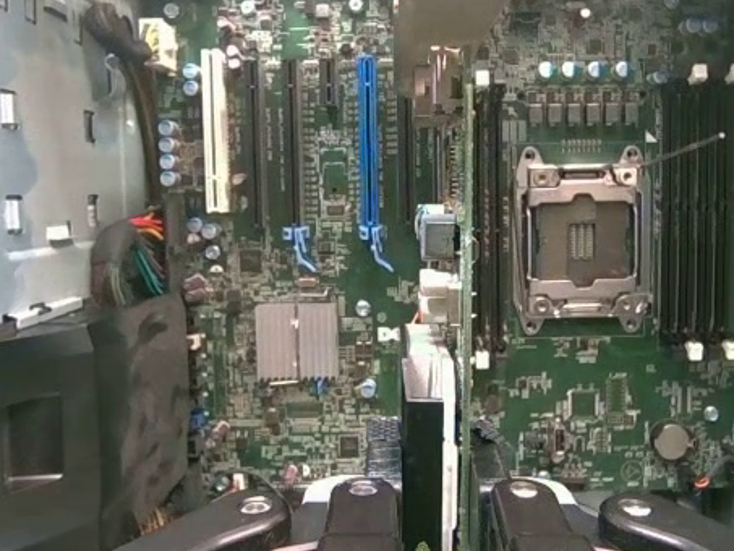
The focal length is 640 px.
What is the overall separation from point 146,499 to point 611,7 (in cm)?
33.9

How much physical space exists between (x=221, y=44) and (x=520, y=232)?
0.192 metres

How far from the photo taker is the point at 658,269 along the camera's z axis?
34.4 cm

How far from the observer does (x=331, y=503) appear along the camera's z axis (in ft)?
0.345

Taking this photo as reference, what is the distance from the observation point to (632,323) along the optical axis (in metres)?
0.348

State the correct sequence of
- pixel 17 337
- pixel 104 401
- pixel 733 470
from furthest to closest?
pixel 733 470, pixel 104 401, pixel 17 337

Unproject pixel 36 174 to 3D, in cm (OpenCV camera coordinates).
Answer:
(-12.9, -4.0, 25.4)

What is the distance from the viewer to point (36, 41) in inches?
9.94

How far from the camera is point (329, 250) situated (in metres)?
0.354

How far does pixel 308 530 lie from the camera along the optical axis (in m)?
0.102

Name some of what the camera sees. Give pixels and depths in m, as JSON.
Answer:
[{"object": "motherboard", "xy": [566, 394], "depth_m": 0.357}]

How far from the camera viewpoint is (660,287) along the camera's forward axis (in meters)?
0.345

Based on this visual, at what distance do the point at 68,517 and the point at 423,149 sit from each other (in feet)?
0.764

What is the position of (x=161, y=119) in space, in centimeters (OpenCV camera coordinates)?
(-11.2, -8.6, 34.9)

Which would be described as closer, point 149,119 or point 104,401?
point 104,401

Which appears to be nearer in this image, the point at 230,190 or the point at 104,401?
the point at 104,401

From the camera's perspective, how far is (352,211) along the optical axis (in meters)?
0.351

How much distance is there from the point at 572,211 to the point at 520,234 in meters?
0.031
